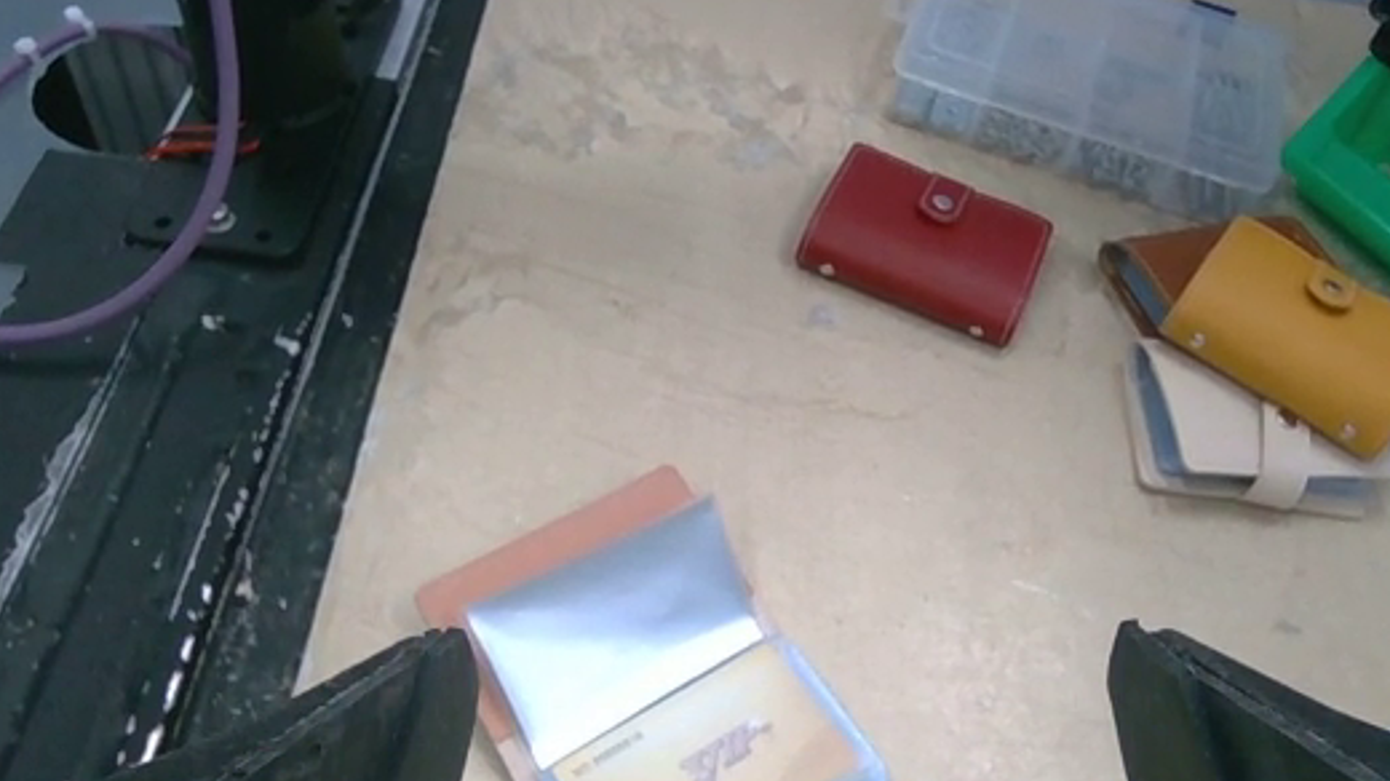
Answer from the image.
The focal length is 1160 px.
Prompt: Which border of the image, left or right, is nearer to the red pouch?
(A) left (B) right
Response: B

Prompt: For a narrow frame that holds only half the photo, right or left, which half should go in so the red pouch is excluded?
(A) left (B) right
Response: A

